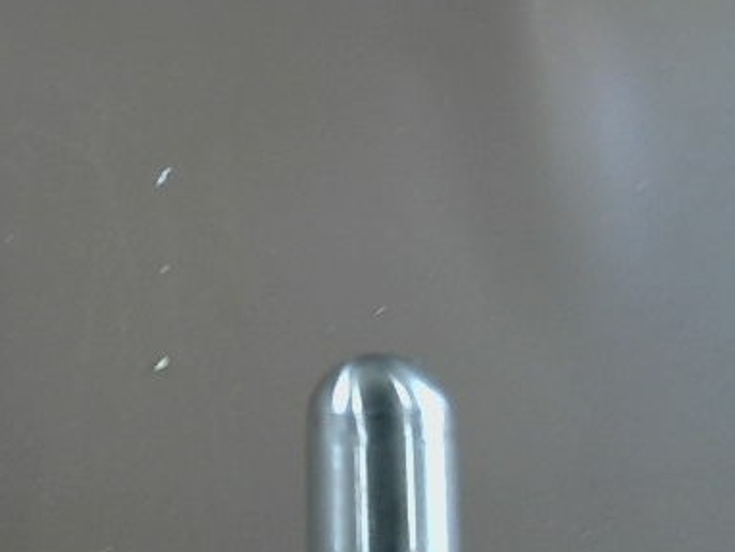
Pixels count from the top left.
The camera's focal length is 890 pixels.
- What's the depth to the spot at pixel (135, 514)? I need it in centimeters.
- 28.3 cm.
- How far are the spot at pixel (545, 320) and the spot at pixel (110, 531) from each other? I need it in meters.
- 0.165 m.
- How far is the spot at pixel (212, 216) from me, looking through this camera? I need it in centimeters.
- 31.9 cm.
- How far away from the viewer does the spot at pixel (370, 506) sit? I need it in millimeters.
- 127 mm.
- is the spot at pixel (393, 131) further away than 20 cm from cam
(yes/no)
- Yes.
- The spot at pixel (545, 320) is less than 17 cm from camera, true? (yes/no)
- No.
